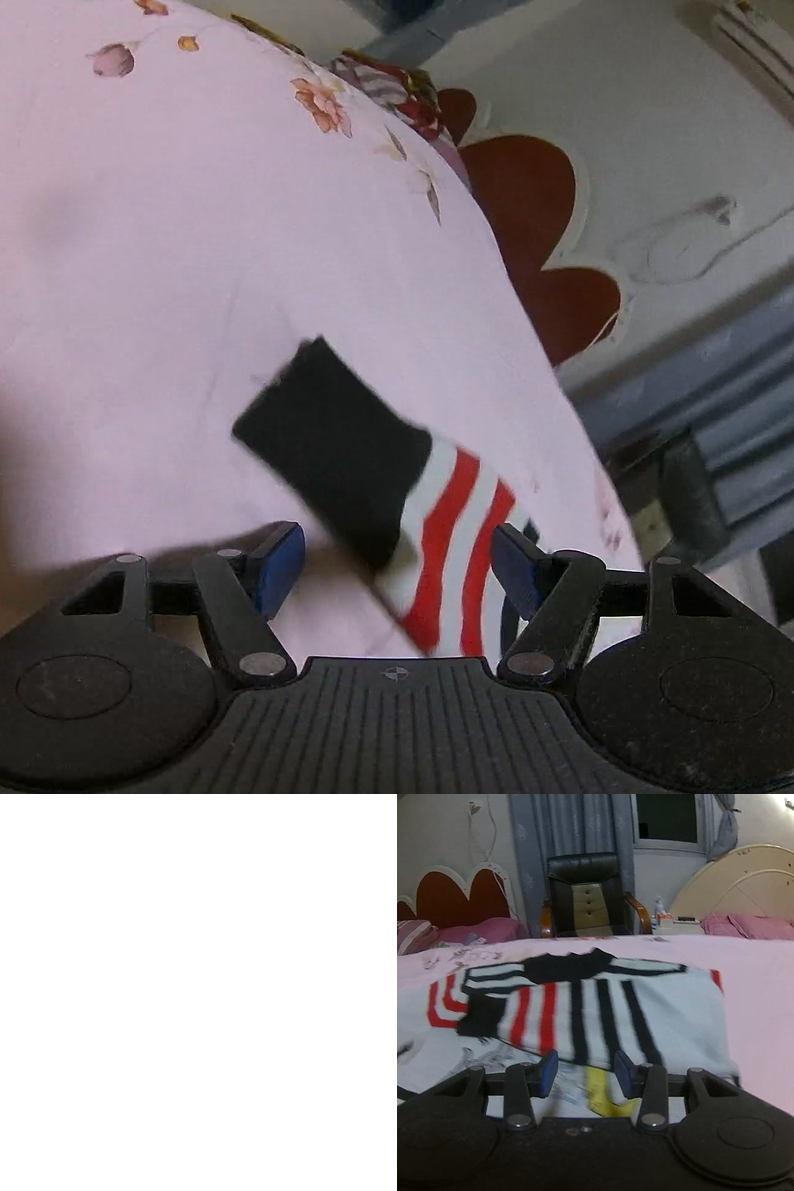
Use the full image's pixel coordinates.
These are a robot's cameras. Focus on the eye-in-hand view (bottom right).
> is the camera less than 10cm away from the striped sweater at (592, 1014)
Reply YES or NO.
NO
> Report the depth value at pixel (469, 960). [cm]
Pixel (469, 960) sits about 42.0cm away.
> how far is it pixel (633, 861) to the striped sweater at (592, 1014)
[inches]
They're about 51.0in apart.
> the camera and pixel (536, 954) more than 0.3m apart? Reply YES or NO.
YES
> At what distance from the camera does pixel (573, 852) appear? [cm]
125.0cm, roughly.
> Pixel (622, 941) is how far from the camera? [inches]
It's roughly 16.9in from the lens.
